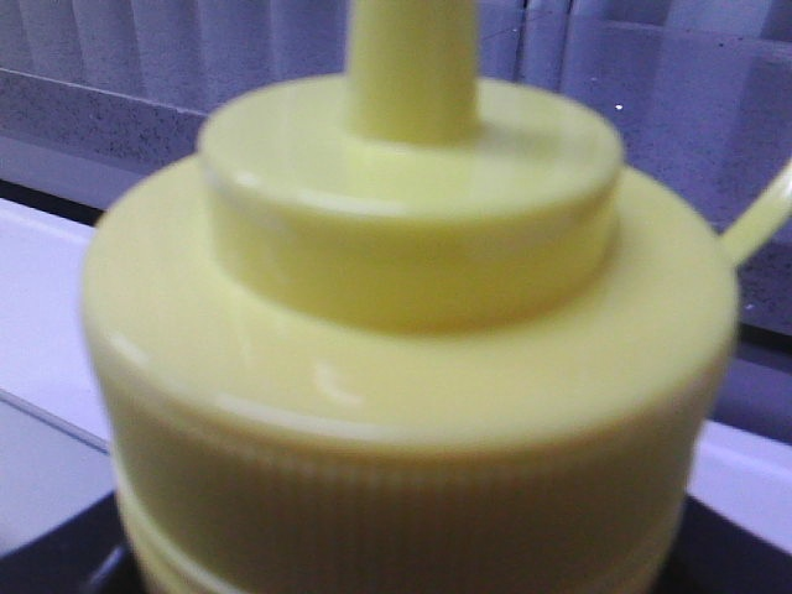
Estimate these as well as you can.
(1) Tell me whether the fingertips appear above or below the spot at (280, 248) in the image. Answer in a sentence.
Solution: The fingertips appear below the spot at (280, 248) in the image.
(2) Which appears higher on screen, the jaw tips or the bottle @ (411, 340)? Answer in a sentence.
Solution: In the frame, the bottle @ (411, 340) appears higher than the jaw tips.
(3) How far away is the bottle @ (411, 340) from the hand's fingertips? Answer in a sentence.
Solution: It measures 64 mm.
